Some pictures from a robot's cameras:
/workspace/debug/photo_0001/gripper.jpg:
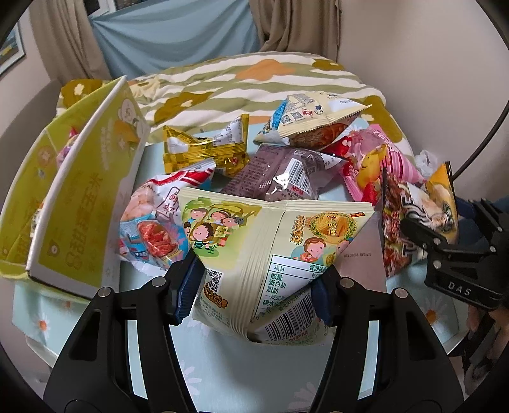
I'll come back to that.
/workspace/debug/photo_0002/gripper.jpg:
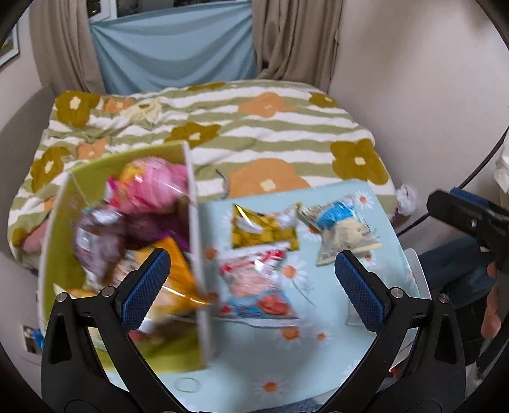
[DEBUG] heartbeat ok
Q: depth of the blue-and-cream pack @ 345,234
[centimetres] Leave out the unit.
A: 27.5
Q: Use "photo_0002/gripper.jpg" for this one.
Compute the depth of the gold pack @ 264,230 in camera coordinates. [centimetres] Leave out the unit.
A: 27.6
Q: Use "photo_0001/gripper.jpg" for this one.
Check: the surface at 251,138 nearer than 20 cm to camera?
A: Nope.
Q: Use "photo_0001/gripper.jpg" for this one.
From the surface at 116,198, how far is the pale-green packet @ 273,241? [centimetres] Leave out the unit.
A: 20.4
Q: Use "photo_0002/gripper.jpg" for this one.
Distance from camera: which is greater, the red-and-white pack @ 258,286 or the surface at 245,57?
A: surface at 245,57
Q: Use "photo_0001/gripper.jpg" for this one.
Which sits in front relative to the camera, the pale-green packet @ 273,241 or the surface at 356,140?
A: pale-green packet @ 273,241
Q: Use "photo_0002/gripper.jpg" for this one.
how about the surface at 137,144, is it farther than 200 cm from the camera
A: Nope.
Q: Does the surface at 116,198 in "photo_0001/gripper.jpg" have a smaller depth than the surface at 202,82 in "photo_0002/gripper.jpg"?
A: Yep.
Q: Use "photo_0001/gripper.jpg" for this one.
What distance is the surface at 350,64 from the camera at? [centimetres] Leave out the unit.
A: 93.8
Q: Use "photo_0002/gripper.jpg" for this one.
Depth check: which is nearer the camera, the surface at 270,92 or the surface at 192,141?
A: surface at 192,141
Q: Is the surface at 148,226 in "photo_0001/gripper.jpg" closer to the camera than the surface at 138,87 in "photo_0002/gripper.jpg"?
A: Yep.
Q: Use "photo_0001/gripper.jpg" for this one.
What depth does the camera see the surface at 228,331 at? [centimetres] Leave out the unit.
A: 8.5
